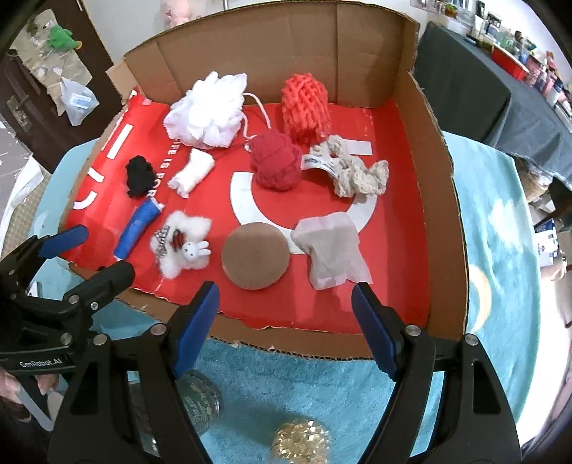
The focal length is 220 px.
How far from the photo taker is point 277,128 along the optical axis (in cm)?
23.4

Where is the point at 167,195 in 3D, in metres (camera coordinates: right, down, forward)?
(-0.127, -0.035, 0.215)

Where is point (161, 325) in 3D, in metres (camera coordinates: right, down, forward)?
(-0.048, 0.038, 0.071)

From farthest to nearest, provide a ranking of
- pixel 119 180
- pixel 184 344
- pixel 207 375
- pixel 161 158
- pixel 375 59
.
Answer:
pixel 161 158 > pixel 119 180 > pixel 375 59 > pixel 207 375 > pixel 184 344

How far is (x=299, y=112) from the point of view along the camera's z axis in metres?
0.184

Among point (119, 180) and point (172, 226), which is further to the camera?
point (119, 180)

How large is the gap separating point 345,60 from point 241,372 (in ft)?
1.022

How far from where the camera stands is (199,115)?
186mm

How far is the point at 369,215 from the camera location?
0.585 feet

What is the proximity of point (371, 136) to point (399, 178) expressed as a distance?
0.221ft

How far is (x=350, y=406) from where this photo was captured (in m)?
0.121

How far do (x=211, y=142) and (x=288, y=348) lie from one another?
198 millimetres

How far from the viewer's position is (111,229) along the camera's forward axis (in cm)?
20.2

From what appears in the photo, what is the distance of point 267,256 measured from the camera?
0.166 meters

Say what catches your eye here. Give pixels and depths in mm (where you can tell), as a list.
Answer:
- teal fluffy mat [501,232]
- blue roll [138,228]: 188 mm
- red knitted ball [275,161]: 179 mm
- shallow cardboard box [440,200]: 117 mm
- gold glittery ball [300,443]
- black cloth [139,177]: 206 mm

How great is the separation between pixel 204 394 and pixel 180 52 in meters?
0.354

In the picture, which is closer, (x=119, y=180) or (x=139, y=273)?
(x=139, y=273)

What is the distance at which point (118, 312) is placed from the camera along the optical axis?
0.560 ft
